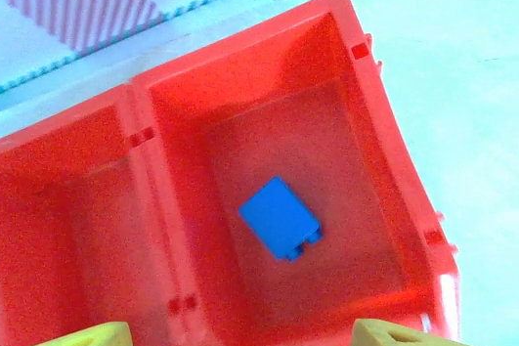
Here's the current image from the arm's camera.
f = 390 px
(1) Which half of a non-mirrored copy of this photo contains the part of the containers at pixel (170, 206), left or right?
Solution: left
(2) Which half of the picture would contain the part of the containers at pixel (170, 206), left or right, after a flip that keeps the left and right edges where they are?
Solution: left
